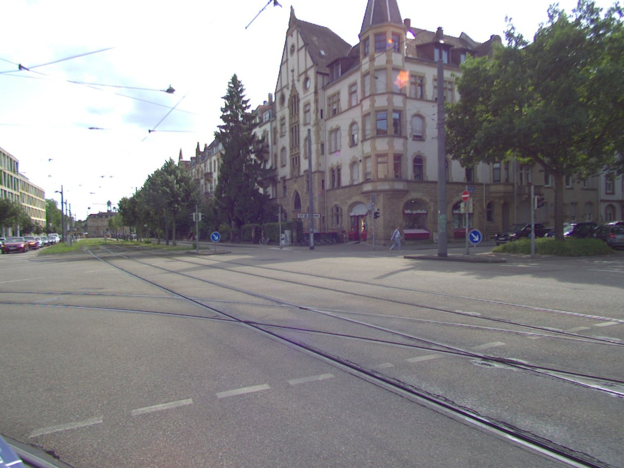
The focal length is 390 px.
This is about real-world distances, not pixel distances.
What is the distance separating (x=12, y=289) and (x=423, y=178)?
31565 mm

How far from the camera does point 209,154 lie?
78.0m

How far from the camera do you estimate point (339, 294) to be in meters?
9.01

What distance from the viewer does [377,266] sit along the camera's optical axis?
16.1 meters

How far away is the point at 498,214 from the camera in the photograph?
3962cm

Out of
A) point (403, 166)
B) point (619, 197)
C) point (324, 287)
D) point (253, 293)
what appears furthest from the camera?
point (619, 197)

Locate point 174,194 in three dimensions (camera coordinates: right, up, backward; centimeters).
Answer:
(-1300, 359, -3656)

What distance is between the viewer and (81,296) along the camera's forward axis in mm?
9372

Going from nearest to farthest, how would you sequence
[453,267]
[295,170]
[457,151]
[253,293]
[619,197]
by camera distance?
[253,293]
[453,267]
[457,151]
[295,170]
[619,197]

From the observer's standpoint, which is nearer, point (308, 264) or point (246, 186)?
point (308, 264)

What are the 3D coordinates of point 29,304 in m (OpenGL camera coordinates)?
(-6.19, -1.50, -8.38)

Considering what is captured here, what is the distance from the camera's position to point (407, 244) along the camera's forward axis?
34.5 m

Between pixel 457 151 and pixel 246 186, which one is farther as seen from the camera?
pixel 246 186

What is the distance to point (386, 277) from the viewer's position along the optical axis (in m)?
12.0

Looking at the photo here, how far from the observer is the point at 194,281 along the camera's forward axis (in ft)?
39.0

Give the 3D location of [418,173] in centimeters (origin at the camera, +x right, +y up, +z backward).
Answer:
(963, 538, -3629)

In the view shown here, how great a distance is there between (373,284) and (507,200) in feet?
114

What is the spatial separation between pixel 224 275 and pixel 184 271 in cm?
266

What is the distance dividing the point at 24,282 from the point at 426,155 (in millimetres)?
31384

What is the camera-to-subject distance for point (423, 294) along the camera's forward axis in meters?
8.81

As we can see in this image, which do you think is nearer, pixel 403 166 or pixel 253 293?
pixel 253 293

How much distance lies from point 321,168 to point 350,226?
708cm

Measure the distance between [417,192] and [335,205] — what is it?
323 inches
